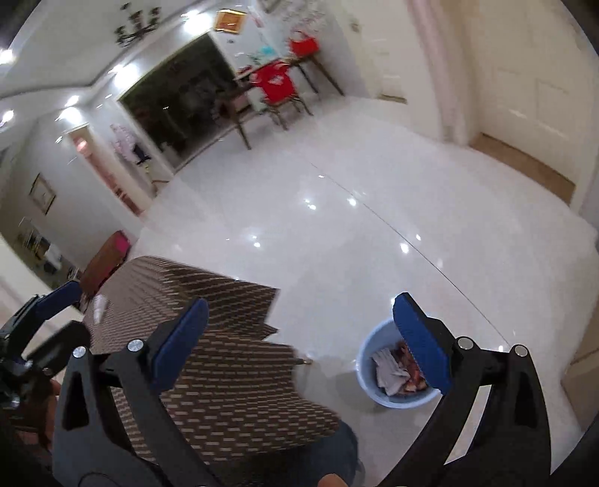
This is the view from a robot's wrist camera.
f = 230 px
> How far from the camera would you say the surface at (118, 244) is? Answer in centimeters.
about 245.4 centimeters
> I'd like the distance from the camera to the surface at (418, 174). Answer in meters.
about 1.210 meters
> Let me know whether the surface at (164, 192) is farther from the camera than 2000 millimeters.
yes
